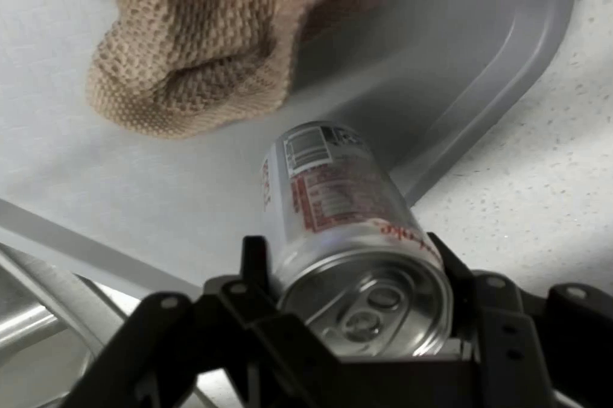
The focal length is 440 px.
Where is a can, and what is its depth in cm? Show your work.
Pixel: (335, 187)
Edges: (277, 296), (409, 209)
Size in the image = √((409 - 277)² + (296 - 209)²) = 158 px
True size ≈ 5.3 cm
Depth = focal length · true size / size in the image = 440 · 5.3 / 158 = 14.8 cm
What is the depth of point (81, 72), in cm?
23.6
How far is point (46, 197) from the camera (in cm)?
27.6
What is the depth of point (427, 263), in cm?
12.8
